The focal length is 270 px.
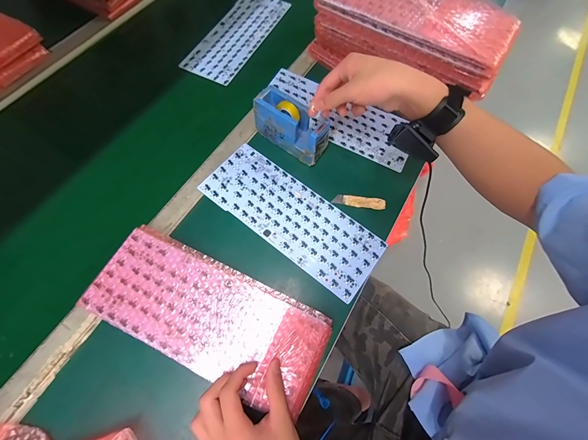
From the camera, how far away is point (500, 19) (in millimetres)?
427

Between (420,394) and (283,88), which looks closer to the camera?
(420,394)

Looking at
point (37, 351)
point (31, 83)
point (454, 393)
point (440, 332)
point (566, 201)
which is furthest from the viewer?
point (31, 83)

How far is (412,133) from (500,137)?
0.354 ft

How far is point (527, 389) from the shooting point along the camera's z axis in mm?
251

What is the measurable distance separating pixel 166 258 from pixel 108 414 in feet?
0.63

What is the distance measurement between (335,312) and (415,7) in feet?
1.67

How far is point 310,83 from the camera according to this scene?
56.0 centimetres

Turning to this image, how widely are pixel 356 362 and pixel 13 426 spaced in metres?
0.51

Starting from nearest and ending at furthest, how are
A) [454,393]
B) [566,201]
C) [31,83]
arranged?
[566,201] < [454,393] < [31,83]

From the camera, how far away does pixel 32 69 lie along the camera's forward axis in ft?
1.81

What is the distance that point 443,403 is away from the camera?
0.43m

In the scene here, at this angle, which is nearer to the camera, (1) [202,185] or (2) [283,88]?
(1) [202,185]

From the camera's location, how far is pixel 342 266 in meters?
0.43

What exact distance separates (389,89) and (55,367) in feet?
1.85

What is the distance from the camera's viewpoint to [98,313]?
1.173 feet

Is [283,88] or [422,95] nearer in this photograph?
[422,95]

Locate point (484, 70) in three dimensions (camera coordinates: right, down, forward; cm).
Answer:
(28.7, -22.5, 40.8)

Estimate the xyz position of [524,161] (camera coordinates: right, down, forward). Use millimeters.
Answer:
(297, -76, 349)

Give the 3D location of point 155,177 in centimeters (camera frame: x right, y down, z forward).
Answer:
(-32.8, -10.1, 64.1)

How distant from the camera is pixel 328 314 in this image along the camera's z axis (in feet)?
1.32

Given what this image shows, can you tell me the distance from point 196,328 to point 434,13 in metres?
0.61

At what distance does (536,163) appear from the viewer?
34.7 cm
